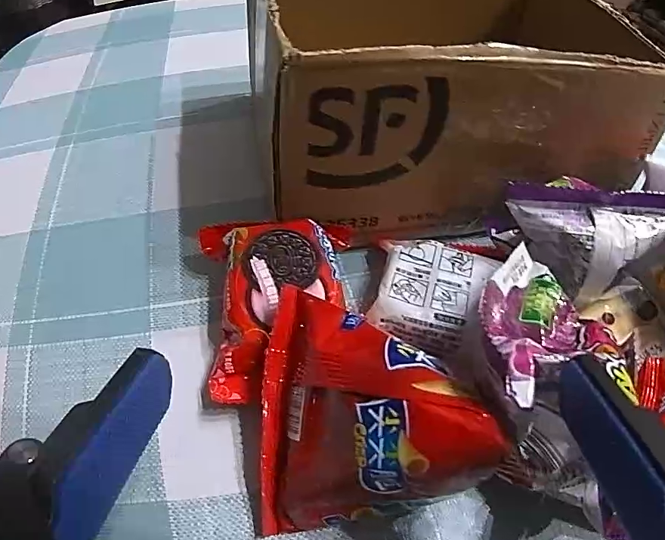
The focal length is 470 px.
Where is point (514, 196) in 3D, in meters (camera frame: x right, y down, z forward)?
(0.072, -0.028, 0.173)

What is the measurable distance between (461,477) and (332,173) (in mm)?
120

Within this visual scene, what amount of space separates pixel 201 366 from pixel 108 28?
38.9cm

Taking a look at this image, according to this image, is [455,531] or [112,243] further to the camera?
[112,243]

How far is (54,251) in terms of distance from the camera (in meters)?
0.213

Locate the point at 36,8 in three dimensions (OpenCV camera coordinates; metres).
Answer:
(-1.113, -0.910, 1.251)

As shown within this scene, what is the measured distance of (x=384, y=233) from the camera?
0.214 metres

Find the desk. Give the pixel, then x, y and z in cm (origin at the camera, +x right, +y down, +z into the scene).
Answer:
[76,170], at (-15.9, -5.7, 25.2)

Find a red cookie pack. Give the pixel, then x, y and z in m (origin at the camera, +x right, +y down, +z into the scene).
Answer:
(265, 291), at (-0.025, 0.008, 0.174)

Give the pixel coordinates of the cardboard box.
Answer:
(454, 109)

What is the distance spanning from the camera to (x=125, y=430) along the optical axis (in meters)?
0.085

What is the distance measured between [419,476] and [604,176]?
0.620ft

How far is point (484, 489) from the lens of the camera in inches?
6.05

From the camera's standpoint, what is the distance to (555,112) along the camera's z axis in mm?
170

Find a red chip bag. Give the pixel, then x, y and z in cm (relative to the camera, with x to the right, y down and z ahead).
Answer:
(371, 427), at (0.9, 3.9, 11.0)

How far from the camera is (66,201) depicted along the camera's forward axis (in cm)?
23.6

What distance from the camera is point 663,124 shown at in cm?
18.6

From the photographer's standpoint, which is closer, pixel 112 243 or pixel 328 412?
pixel 328 412

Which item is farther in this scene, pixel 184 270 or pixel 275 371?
pixel 184 270

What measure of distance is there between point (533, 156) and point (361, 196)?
0.262 ft

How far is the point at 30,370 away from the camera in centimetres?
17.2
